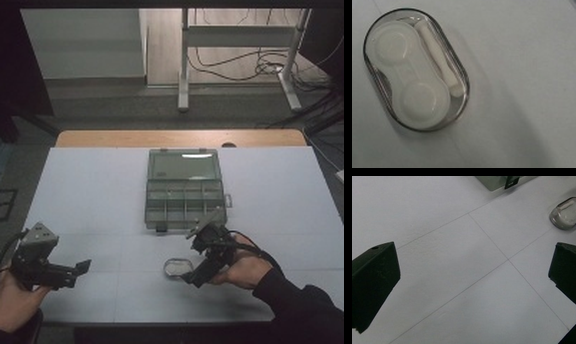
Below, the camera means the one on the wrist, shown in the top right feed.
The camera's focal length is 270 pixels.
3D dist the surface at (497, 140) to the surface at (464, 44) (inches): 2.1
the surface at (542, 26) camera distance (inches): 5.8
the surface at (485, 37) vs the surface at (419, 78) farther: surface at (485, 37)
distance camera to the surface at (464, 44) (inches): 5.7
